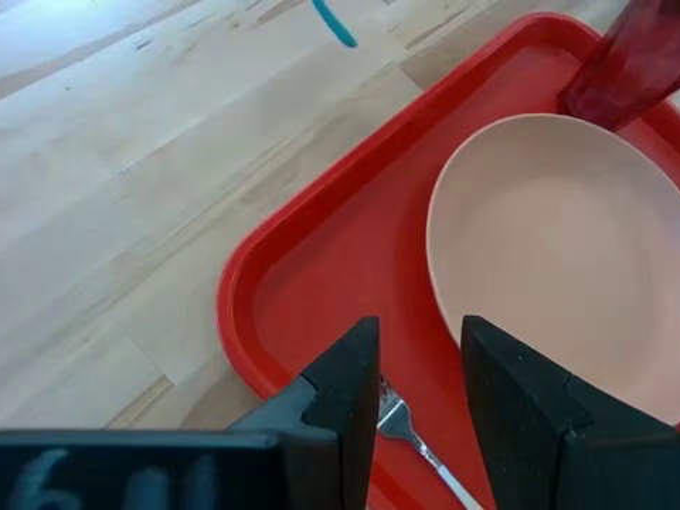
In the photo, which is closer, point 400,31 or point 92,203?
point 92,203

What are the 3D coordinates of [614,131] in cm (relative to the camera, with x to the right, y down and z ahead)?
(25.2, -11.4, 39.9)

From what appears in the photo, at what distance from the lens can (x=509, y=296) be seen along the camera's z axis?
1.097ft

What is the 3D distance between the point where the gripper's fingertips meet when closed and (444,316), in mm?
189

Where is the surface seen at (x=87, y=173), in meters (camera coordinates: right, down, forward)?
(-0.167, -0.054, 0.320)

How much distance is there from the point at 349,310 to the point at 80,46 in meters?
0.27

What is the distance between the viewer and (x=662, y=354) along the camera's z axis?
0.33m

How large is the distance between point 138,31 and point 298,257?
215mm

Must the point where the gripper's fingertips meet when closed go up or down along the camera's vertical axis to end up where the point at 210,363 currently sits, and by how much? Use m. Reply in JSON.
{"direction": "down", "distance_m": 0.047}

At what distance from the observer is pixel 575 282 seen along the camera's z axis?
35.0 cm

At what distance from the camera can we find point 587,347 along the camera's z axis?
33.2 centimetres

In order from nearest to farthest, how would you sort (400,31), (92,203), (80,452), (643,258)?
(80,452), (92,203), (643,258), (400,31)

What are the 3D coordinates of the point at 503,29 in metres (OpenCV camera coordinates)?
(0.162, -0.224, 0.440)

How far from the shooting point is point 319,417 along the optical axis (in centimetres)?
6.0

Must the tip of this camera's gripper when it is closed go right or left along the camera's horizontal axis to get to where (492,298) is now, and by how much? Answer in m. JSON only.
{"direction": "right", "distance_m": 0.092}

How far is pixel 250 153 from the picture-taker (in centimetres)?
34.6

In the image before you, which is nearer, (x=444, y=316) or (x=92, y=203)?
(x=444, y=316)

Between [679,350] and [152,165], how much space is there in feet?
1.37

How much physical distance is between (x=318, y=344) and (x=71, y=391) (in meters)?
0.14

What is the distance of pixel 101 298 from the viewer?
11.65 inches

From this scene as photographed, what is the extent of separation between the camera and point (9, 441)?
0.04 m

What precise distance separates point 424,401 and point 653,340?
199 mm

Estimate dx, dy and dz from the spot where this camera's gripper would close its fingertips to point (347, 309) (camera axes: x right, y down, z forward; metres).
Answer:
(-0.015, 0.017, 0.209)

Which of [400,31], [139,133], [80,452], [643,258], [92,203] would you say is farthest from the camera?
[400,31]

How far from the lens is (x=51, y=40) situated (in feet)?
1.14

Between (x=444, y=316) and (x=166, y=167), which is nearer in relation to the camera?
(x=444, y=316)

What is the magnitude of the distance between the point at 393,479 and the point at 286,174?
0.22 m
